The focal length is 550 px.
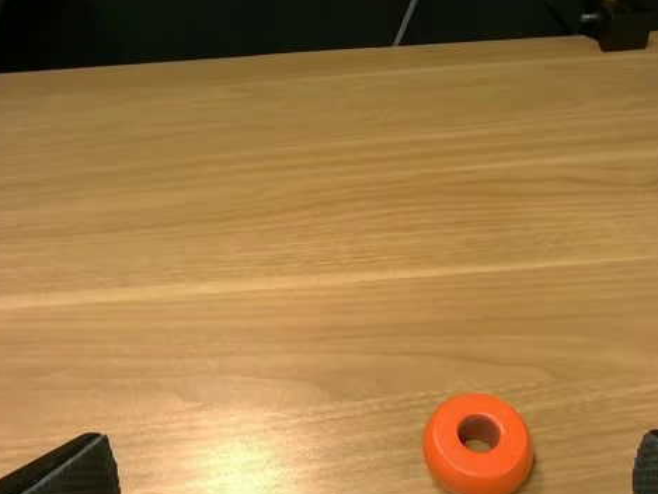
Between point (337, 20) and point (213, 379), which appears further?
point (337, 20)

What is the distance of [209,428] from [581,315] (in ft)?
0.629

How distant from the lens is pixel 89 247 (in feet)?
1.174

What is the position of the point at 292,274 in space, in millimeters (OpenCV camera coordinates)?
(-21, 16, 320)

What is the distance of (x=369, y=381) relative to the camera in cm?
25.7

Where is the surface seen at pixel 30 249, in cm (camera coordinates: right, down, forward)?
(-19.0, 0.2, 36.2)

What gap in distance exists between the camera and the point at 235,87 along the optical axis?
0.531 m

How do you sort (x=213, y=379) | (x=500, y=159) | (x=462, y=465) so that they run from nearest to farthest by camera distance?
(x=462, y=465), (x=213, y=379), (x=500, y=159)

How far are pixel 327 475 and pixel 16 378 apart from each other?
16.8cm

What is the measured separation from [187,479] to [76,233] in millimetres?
207

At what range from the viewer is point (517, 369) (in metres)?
0.252

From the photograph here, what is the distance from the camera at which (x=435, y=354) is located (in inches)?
10.41

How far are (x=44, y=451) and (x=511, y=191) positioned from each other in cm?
30.4

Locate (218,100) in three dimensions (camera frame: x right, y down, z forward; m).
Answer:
(-0.100, -0.133, 0.514)

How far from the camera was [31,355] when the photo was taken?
0.291 metres

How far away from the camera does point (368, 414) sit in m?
0.242

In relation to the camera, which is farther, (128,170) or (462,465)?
(128,170)

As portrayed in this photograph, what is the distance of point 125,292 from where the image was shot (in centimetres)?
32.2

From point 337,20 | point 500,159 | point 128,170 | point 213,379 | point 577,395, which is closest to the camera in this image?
point 577,395

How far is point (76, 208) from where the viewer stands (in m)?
0.396

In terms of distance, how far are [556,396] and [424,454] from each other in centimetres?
7.2

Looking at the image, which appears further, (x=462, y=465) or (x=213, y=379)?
(x=213, y=379)

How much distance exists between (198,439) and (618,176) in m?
0.315
